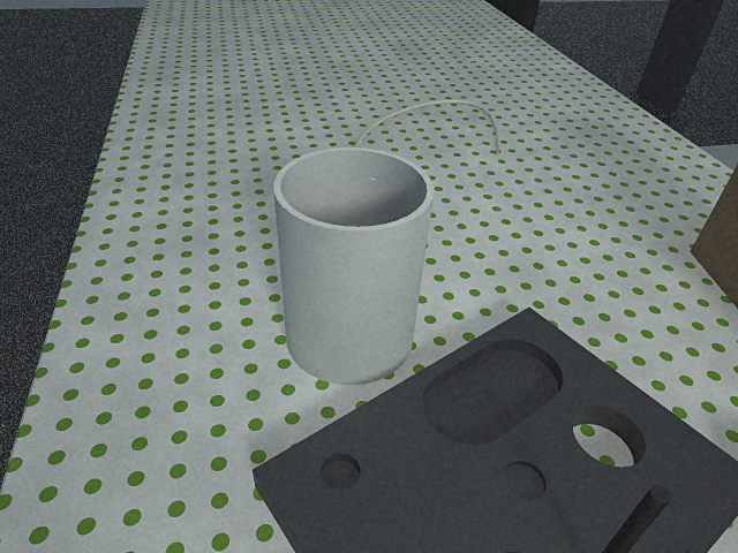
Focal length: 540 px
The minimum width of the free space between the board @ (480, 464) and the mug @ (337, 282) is 15mm.
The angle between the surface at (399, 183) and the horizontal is 90 deg.
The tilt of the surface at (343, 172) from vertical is 0 deg.
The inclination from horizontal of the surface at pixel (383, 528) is 0 deg.
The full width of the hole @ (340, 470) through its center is 16mm.
